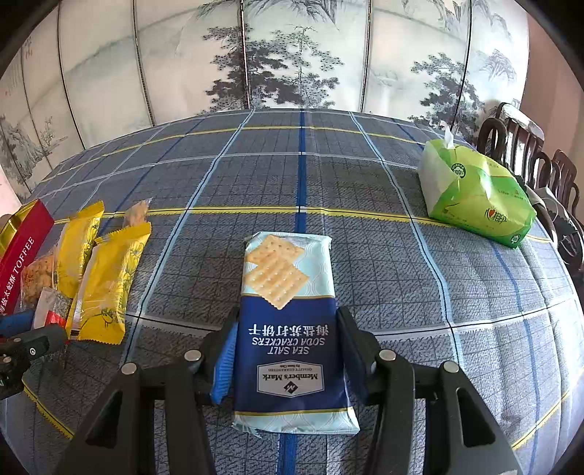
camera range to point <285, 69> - 65.5 centimetres.
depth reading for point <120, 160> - 29.9 centimetres.
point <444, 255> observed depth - 15.3 centimetres.
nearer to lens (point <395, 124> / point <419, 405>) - Point <419, 405>.
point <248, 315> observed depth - 10.6 centimetres.
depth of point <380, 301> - 12.9 centimetres.
